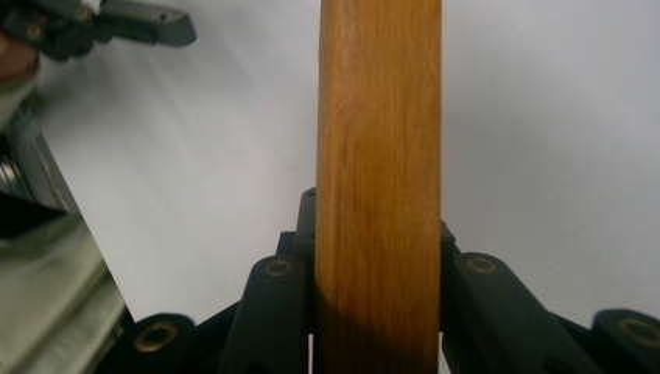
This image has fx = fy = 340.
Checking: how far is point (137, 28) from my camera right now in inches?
It's 6.8 in away.
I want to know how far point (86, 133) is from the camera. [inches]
Estimated at 11.0 in.
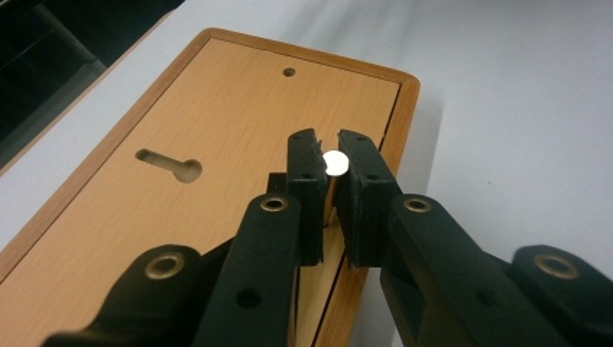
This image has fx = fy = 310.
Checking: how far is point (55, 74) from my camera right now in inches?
It's 57.5 in away.
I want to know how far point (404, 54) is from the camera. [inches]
Estimated at 7.8 in.
